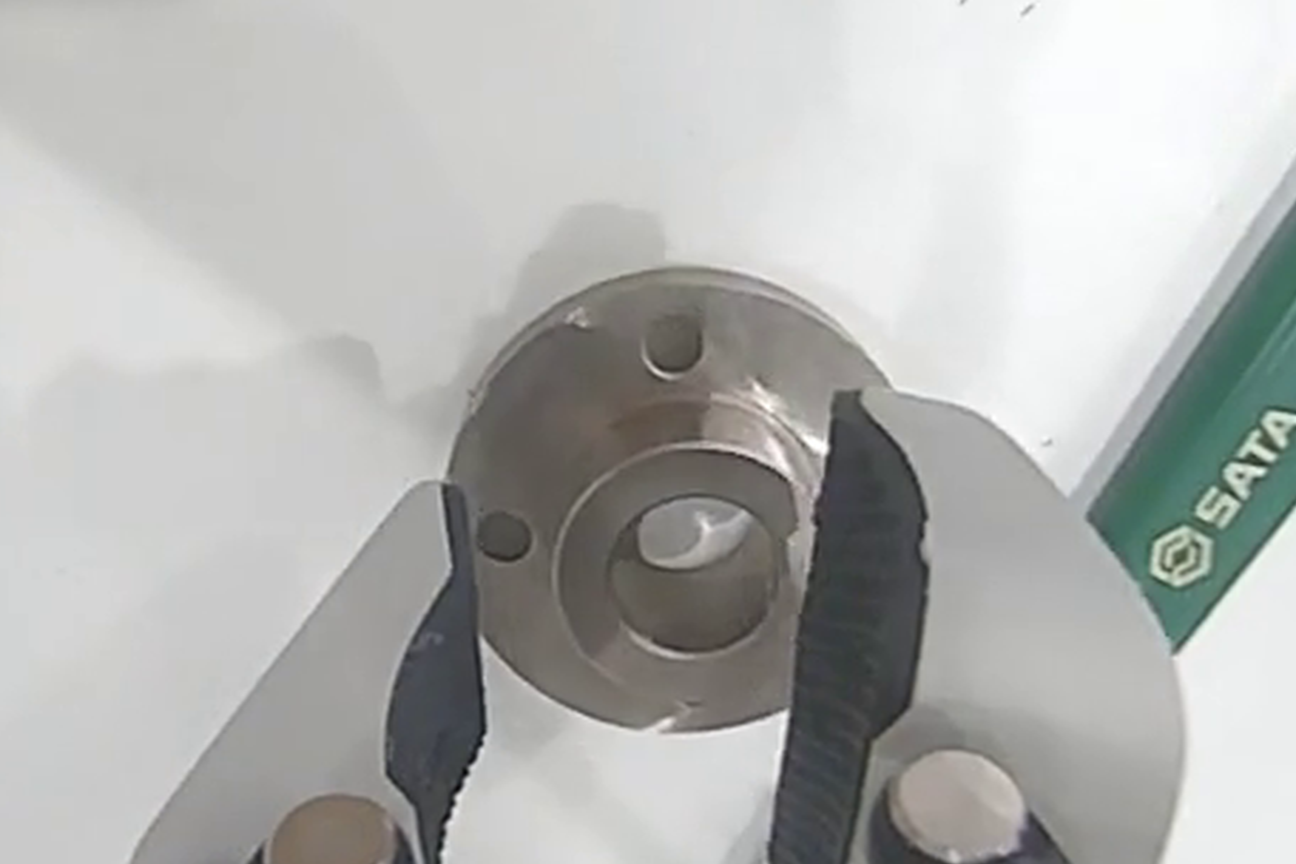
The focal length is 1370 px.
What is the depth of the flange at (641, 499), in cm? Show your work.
True span ≈ 5.1 cm
Endpoints: (581, 714), (707, 268)
Span in the image = √((707 − 581)² + (714 − 268)²) = 463 px
Depth = focal length × true span / span in the image = 1370 × 5.1 / 463 = 15.1 cm
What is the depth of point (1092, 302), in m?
0.16
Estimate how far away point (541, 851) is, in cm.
18.4
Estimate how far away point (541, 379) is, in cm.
14.8
